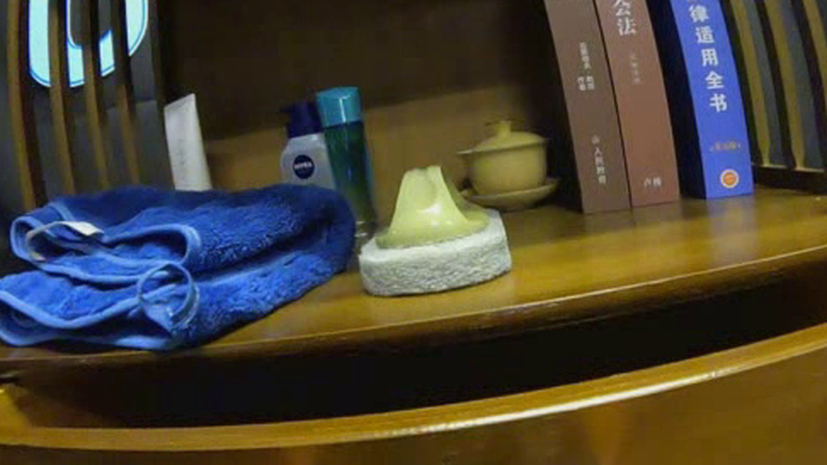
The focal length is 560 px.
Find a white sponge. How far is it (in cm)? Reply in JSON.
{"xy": [431, 266], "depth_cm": 24.6}
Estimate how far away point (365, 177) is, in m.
0.472
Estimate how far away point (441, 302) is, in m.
0.233
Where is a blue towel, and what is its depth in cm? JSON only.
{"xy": [165, 266], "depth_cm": 21.7}
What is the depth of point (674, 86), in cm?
36.4
